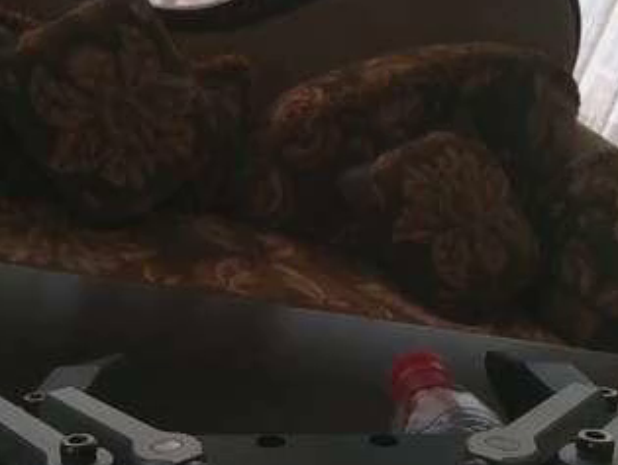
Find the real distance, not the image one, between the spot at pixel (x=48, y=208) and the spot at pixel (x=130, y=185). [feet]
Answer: ~0.5 feet
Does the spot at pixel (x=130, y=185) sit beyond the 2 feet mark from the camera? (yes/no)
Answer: Yes
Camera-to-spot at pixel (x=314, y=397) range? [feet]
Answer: ~1.4 feet
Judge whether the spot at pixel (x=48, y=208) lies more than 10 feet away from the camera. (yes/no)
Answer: No
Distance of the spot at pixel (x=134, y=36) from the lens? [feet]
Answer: ~4.2 feet
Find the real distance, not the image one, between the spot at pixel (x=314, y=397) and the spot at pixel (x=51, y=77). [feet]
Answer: ~3.1 feet
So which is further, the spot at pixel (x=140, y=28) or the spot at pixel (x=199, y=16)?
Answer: The spot at pixel (x=199, y=16)
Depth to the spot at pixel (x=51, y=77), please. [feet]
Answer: ~4.0 feet
